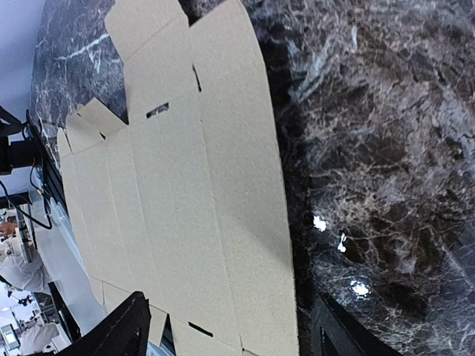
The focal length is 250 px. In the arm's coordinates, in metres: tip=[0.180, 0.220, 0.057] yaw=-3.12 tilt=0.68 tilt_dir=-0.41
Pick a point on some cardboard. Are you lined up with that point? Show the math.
Cardboard: pixel (175, 196)
Going straight down, the gripper lands at: (274, 270)
Offset right in the image ≈ -0.079 m
Offset up in the image ≈ 0.027 m
Image right, in the arm's axes = (cos(yaw), sin(yaw)) = (cos(-3.12), sin(-3.12)) = (-1.000, -0.022)
Image up, in the arm's axes = (-sin(yaw), cos(yaw)) = (0.022, -1.000)
Move = offset right × image right + offset up × image up = -0.079 × (-1.000, -0.022) + 0.027 × (0.022, -1.000) = (0.080, -0.025) m
Goal = tip + move = (0.180, 0.220) + (0.080, -0.025) = (0.260, 0.195) m
Length of the move = √(0.080² + (-0.025)²) = 0.084 m
Lined up (within 0.02 m)? 0.084 ≥ 0.02, so no
